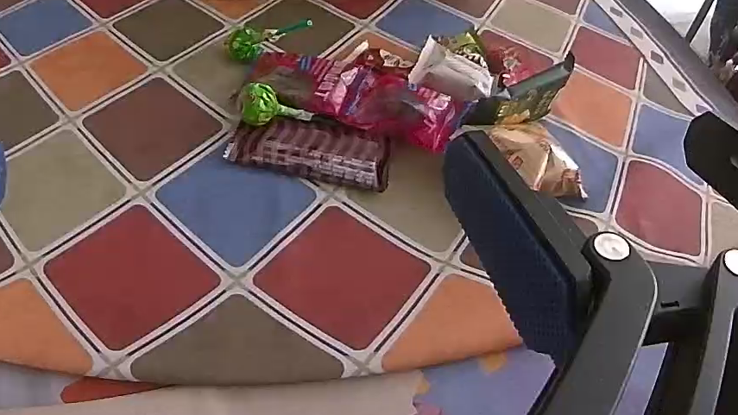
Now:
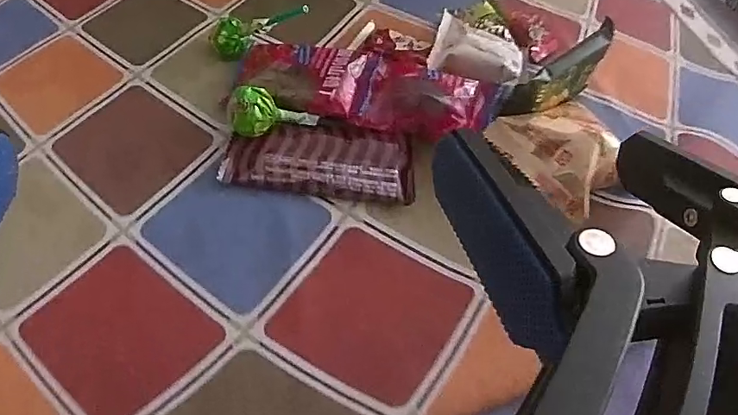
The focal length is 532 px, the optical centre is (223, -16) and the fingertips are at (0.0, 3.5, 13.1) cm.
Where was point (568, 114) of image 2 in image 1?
[527, 130]
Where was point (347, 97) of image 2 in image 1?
[338, 100]
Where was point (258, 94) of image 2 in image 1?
[264, 90]
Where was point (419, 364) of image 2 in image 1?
[379, 319]
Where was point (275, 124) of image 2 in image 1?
[276, 117]
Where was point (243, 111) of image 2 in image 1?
[250, 102]
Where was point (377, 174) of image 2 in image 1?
[357, 165]
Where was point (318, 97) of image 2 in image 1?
[314, 97]
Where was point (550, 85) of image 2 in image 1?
[510, 103]
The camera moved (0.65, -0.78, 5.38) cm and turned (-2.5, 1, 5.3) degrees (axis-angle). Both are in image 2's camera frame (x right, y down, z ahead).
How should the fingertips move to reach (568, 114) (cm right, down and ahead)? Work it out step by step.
Same point in image 1: (527, 130)
Lens distortion: too large to triangulate
Depth ≈ 22.2 cm
Right of the camera ≈ 17.4 cm
Down from the camera ≈ 6.6 cm
Offset = (right, down, depth) - fingertips = (17.4, 6.6, 22.2) - (0.0, 3.5, 13.1) = (17.4, 3.1, 9.1) cm
Between the fingers? no
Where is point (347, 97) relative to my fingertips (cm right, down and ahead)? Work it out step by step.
Same point in image 1: (338, 100)
Lens distortion: small
Without the rotation = (338, 100) rotated by (2.5, -1, -5.3) degrees = (336, 65)
Shift in y = 65 - 97 = -32 px
Pixels from centre = 65 - (-16) = 81 px
Depth = (focal length * move down - pixels from centre * move ahead) / shift = (532 * (-0.78) - 81 * 5.38) / (-32) = (-414.96 - 435.78) / (-32) = -850.74 / (-32) = 26.6 cm
Right of the camera ≈ 6.4 cm
Down from the camera ≈ 5.9 cm
Offset = (right, down, depth) - fingertips = (6.4, 5.9, 26.6) - (0.0, 3.5, 13.1) = (6.4, 2.4, 13.5) cm
Between the fingers? no
